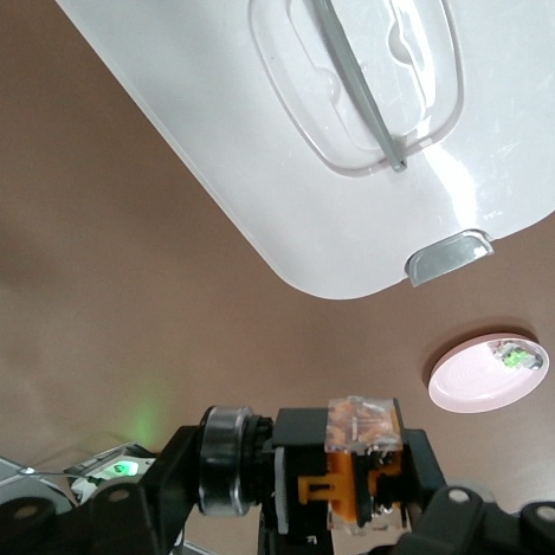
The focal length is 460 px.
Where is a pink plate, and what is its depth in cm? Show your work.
Location: (472, 379)
Endpoints: (430, 392), (545, 353)
Apparent size = √((545 - 430)² + (392 - 353)²) = 121 px
Actual size ≈ 17.8 cm
Depth = focal length · actual size / apparent size = 460 · 17.8 / 121 = 67.7 cm
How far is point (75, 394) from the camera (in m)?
0.652
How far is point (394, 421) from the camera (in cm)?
14.6
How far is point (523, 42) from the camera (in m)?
0.241
